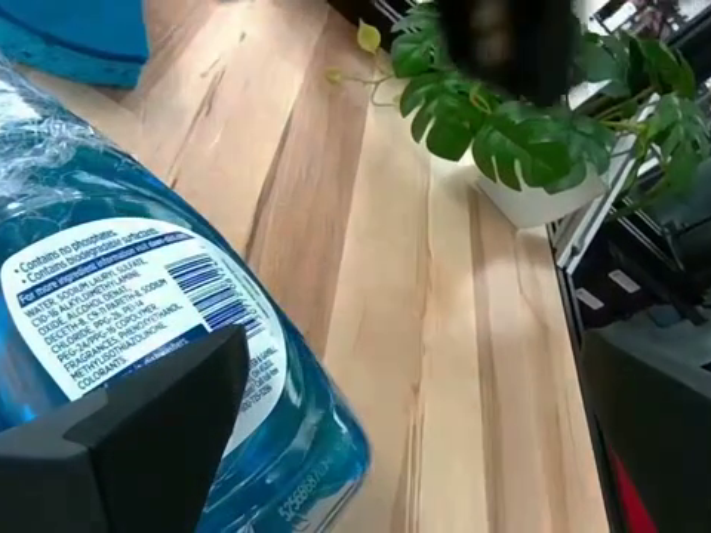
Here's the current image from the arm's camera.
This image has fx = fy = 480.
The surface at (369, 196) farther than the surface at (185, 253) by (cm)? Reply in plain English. About 13.5 cm further away.
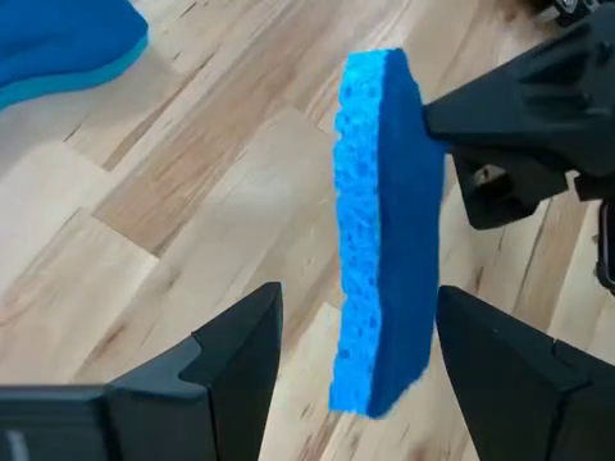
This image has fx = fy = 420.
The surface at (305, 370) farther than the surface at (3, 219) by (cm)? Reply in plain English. About 4.3 cm further away.
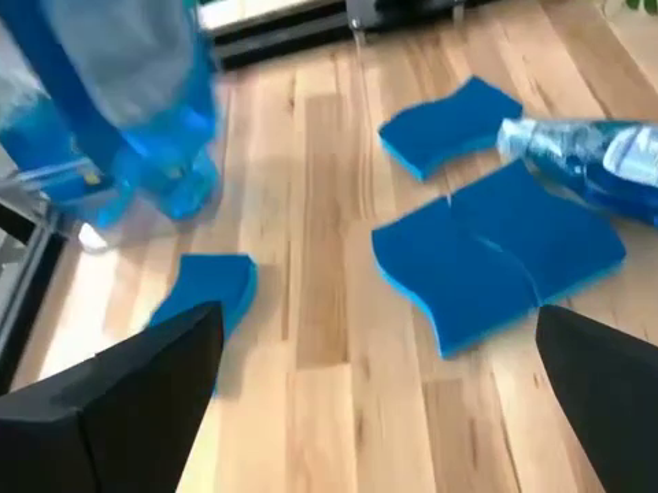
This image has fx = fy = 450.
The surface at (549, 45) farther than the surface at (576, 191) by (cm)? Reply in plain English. About 11.2 cm further away.
